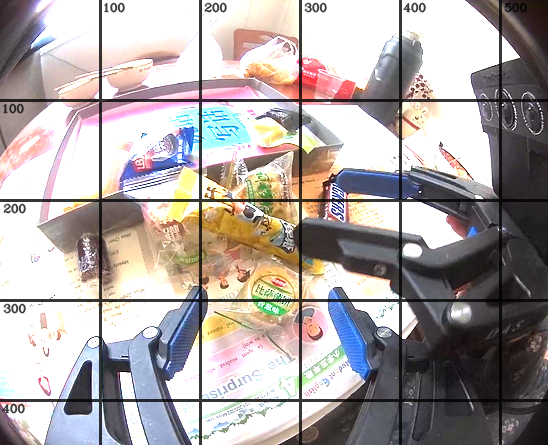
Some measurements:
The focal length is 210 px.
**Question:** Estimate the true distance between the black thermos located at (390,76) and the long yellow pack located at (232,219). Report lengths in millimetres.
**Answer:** 498

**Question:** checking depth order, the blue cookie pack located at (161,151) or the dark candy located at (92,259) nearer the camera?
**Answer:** dark candy

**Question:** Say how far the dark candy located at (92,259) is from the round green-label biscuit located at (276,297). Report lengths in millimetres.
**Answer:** 120

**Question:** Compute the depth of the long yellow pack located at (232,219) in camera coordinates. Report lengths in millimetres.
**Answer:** 117

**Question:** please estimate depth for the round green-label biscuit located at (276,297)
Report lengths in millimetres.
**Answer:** 119

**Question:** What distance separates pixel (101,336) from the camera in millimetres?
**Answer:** 94

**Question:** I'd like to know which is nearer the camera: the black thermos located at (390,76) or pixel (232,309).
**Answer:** pixel (232,309)

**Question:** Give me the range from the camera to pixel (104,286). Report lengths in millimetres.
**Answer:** 113

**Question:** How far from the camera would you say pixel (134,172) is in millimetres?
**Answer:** 147

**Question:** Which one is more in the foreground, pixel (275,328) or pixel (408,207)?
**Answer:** pixel (275,328)

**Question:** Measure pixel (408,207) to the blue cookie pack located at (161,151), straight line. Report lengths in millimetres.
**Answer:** 302

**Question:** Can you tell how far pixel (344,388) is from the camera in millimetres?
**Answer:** 111

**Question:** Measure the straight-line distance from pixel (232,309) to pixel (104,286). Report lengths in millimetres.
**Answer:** 96

